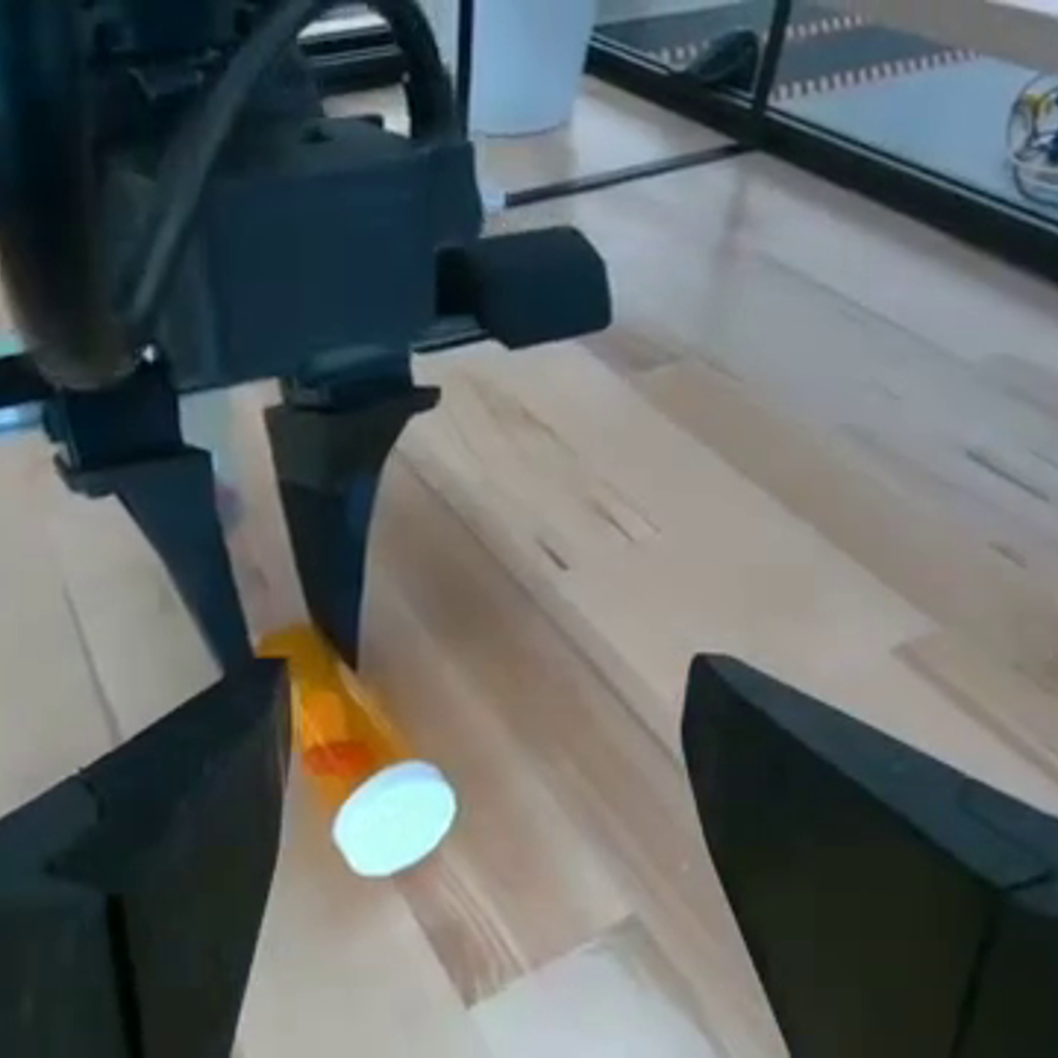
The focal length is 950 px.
How wide do my fingers need to spread to hold the cap at <395, 821>?
A. 0.01 m B. 0.03 m C. 0.09 m D. 0.05 m
B
From this vantage point, how far off is the cap at <395, 821>?
A. 0.20 m B. 0.10 m C. 0.02 m D. 0.05 m
A
